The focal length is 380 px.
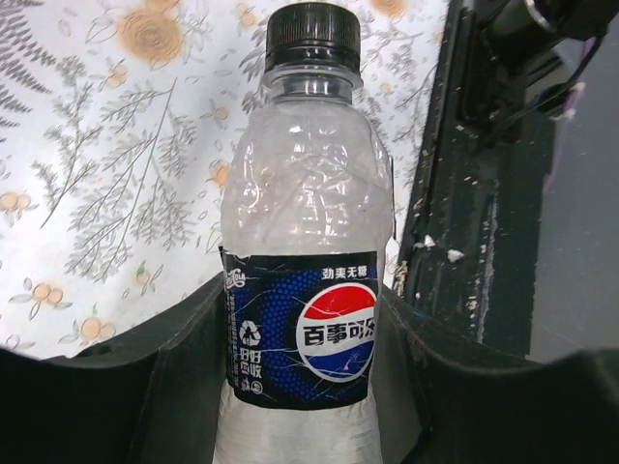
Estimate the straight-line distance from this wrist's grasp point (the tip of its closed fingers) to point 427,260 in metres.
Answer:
0.20

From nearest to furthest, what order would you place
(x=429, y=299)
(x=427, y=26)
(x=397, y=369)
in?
(x=397, y=369), (x=429, y=299), (x=427, y=26)

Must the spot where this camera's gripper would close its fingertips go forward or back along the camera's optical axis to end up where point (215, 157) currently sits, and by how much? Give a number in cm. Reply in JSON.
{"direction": "forward", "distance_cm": 12.8}

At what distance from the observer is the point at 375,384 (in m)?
0.12

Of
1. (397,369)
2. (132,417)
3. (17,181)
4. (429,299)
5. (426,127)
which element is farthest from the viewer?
(426,127)

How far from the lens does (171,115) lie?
27.3 centimetres

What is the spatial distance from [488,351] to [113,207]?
242 millimetres

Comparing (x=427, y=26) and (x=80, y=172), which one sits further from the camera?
(x=427, y=26)

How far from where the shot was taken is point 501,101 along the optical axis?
0.36m

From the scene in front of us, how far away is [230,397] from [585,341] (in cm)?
37.9

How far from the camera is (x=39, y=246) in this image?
23.3 cm

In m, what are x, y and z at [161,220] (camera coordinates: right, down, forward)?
(-0.096, -0.010, 0.258)

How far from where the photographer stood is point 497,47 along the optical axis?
1.190 feet

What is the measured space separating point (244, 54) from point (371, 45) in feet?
0.39

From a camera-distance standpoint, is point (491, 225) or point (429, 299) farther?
point (491, 225)

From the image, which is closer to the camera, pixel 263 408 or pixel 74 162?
pixel 263 408

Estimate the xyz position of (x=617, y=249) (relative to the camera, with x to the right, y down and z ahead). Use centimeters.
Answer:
(32.5, 1.5, 38.5)

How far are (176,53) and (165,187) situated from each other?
10.5cm

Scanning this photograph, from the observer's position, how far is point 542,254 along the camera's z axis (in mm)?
353

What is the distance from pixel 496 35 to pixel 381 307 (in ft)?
1.20

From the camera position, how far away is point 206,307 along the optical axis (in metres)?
0.11

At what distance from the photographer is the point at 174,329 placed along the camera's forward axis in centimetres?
9.0

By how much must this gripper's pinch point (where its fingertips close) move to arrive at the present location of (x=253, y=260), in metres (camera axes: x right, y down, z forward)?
(-0.011, -0.012, -0.052)

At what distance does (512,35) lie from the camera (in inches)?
13.57

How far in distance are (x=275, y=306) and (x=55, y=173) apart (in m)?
0.22

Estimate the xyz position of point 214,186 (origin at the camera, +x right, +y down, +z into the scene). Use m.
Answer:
(-0.063, -0.036, 0.273)

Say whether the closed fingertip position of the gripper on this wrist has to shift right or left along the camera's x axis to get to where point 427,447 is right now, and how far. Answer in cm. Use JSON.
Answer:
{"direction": "right", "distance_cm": 2.5}
